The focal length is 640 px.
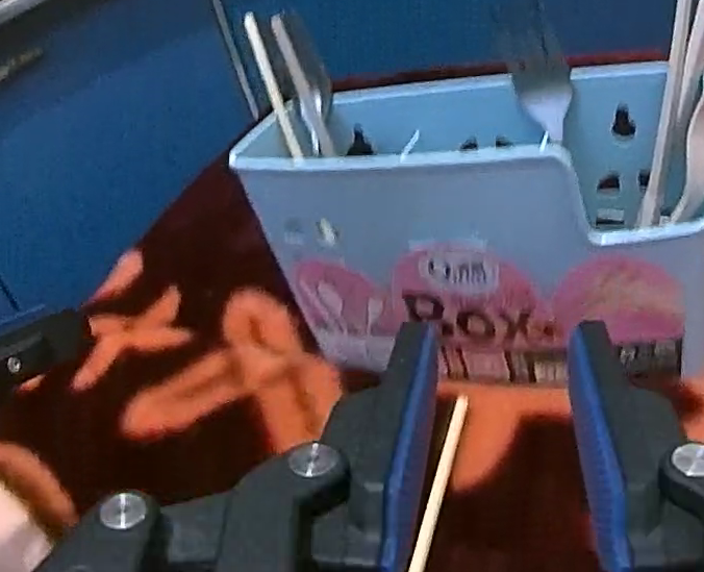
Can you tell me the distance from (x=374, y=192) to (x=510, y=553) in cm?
13.6

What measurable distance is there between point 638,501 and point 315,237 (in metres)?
0.196

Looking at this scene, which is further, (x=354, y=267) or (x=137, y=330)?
(x=137, y=330)

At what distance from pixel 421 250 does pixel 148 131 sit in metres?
0.559

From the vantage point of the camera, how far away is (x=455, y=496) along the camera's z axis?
0.230m

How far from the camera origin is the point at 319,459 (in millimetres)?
86

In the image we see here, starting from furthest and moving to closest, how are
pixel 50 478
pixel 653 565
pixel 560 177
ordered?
pixel 50 478 > pixel 560 177 > pixel 653 565

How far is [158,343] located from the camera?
1.202 feet

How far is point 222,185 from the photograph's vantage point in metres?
0.500

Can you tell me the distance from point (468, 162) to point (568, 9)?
2.824 feet

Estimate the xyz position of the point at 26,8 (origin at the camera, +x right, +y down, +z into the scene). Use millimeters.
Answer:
(-354, -260, 558)

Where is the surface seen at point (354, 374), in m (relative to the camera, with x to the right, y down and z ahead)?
(0.000, 0.042, 0.300)

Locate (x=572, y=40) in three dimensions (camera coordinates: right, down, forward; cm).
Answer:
(34.9, -39.6, 93.3)

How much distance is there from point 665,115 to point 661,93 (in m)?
0.011

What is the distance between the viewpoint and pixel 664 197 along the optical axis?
227mm

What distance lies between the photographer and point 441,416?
0.264m

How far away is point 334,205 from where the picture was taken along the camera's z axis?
240mm

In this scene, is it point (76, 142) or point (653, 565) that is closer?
point (653, 565)

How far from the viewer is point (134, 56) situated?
65.6cm

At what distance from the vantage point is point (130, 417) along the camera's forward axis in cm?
32.5

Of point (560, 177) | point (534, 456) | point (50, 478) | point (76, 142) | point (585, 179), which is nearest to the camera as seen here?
point (560, 177)

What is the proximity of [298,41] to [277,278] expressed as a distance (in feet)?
0.525

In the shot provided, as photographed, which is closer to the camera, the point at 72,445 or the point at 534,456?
the point at 534,456
